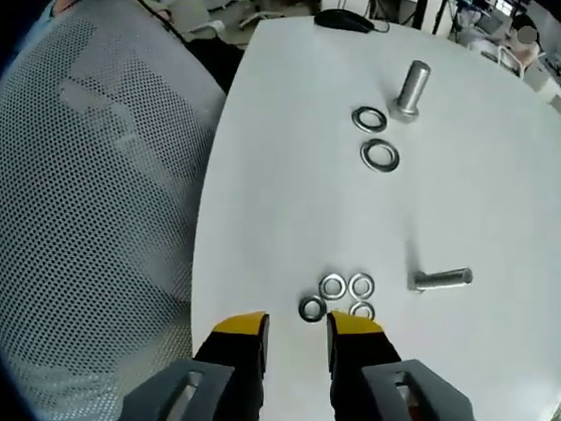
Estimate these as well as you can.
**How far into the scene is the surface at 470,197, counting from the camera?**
5.5 inches

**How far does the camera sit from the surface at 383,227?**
5.7 inches

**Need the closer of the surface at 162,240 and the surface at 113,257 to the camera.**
The surface at 113,257

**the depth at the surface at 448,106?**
7.0 inches

